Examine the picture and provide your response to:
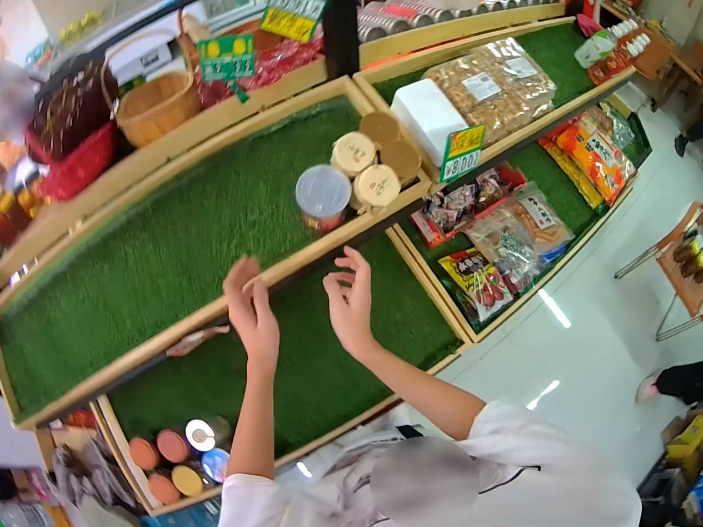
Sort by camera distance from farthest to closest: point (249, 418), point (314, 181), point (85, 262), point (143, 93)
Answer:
point (143, 93)
point (85, 262)
point (314, 181)
point (249, 418)

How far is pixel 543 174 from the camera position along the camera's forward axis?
1.131m

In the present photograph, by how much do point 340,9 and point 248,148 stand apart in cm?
35.9

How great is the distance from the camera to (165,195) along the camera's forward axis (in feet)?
2.124

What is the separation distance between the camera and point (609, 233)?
1685 millimetres

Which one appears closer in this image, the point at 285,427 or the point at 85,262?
the point at 85,262

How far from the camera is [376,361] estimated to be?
1.657 feet

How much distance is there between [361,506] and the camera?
276 millimetres

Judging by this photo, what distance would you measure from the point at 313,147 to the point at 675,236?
174.9 cm

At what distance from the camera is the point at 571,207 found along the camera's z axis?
3.620 feet

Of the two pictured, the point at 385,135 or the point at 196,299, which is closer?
the point at 385,135

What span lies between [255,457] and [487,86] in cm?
82.5

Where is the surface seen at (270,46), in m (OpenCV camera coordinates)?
(-0.185, -0.478, 0.629)

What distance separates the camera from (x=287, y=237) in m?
0.647

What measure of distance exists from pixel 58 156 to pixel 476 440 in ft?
3.003

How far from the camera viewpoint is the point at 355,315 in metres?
0.503

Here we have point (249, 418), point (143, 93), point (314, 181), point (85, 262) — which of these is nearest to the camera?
point (249, 418)

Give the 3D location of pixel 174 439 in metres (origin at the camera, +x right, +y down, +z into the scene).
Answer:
(-0.478, 0.485, 0.744)

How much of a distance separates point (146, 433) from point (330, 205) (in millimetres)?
961

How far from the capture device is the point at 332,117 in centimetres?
70.5

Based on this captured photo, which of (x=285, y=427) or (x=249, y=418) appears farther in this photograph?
(x=285, y=427)

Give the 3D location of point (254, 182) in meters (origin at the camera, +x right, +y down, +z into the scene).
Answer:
(-0.202, -0.165, 0.671)

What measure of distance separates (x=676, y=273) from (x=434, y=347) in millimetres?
1584
